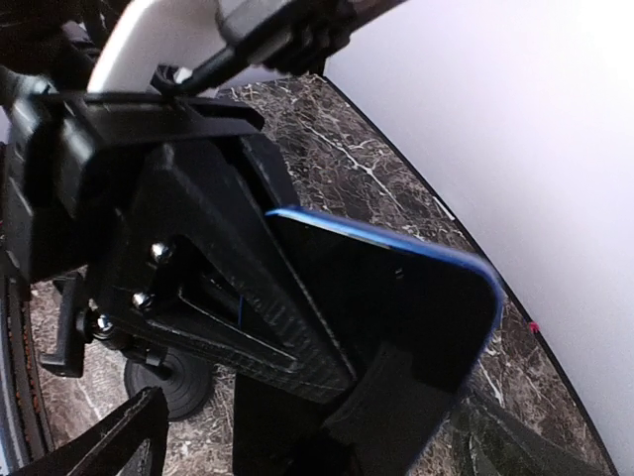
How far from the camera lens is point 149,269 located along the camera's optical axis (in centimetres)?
8.2

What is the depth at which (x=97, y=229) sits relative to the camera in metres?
0.078

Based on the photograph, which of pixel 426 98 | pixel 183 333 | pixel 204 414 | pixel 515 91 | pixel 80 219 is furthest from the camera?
pixel 426 98

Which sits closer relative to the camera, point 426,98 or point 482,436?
point 482,436

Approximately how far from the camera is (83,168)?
0.057 meters

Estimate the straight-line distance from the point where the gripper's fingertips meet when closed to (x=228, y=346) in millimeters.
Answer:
31

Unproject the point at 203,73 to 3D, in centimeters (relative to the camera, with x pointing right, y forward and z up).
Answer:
(-2.8, 8.2, 4.5)

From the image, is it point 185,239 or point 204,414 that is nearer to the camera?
point 185,239

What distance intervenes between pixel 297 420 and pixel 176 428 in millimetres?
315

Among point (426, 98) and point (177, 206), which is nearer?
point (177, 206)

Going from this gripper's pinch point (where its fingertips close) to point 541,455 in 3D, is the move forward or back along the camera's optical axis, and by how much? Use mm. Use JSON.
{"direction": "back", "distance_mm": 43}

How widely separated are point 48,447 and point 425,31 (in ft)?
2.835

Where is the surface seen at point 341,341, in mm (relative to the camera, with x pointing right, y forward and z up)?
(9, 91, -29)

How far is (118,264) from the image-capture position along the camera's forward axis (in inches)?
3.23

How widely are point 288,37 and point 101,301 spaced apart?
91 mm

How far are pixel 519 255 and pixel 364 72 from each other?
509mm

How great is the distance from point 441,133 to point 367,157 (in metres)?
0.151

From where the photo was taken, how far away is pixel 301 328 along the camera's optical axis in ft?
0.276

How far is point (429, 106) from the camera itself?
1.890 feet

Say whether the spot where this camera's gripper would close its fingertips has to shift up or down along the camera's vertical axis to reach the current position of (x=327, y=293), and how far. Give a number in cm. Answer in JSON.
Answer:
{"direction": "up", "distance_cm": 3.8}

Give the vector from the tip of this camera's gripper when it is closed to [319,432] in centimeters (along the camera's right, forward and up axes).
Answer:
(0.4, 1.2, -1.6)

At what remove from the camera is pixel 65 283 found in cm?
20.3

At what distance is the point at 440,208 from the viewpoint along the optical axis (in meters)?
0.591

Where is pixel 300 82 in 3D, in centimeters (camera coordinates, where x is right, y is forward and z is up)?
(-1.7, 77.0, 38.0)

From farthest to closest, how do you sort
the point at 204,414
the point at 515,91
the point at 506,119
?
the point at 506,119, the point at 515,91, the point at 204,414

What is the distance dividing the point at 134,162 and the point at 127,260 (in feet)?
0.092

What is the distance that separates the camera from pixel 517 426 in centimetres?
6.3
